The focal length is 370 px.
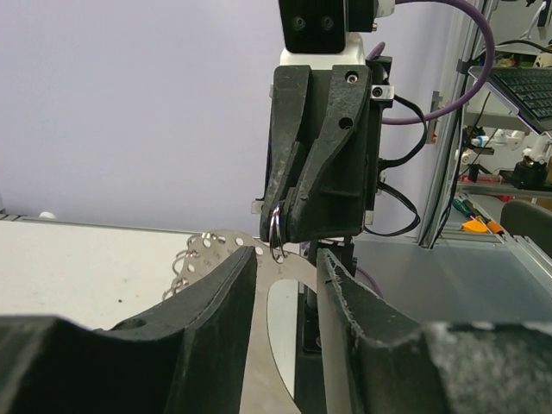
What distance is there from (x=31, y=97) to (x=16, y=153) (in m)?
0.145

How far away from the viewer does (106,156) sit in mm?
883

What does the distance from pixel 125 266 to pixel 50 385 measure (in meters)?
0.769

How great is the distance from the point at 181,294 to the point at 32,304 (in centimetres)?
67.7

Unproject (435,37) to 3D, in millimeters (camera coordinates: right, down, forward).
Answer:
(322, -342, 734)

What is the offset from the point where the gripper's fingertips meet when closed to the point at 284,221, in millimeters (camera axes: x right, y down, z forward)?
(0, -13, 12)

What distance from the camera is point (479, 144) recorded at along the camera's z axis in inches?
53.86

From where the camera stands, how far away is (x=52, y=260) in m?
0.755

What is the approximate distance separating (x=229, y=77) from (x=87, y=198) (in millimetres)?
465

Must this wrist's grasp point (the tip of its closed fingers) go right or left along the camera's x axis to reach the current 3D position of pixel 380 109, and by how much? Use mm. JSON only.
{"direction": "right", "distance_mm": 63}

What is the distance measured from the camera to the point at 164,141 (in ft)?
2.811

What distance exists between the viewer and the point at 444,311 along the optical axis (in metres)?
0.659

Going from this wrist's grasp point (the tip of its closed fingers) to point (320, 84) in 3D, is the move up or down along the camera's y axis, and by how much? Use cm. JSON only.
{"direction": "up", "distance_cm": 9.4}

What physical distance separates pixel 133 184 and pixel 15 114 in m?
0.286

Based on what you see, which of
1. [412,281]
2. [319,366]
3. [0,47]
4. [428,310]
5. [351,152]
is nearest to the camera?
[351,152]

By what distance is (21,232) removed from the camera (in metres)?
0.844

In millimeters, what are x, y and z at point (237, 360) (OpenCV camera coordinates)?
(-10, 42, 103)

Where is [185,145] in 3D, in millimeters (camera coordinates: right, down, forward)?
(-201, -139, 855)

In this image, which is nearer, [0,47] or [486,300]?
[486,300]

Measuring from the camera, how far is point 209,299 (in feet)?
0.295

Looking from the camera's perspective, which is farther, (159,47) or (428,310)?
(159,47)

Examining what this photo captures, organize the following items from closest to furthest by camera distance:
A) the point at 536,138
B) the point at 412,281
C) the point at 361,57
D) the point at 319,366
the point at 361,57 < the point at 319,366 < the point at 412,281 < the point at 536,138

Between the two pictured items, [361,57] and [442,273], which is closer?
[361,57]

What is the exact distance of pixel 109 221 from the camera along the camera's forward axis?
955 mm

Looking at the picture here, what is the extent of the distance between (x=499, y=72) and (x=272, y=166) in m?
0.656

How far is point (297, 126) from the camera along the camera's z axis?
208mm

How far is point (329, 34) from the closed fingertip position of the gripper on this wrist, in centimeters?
15.6
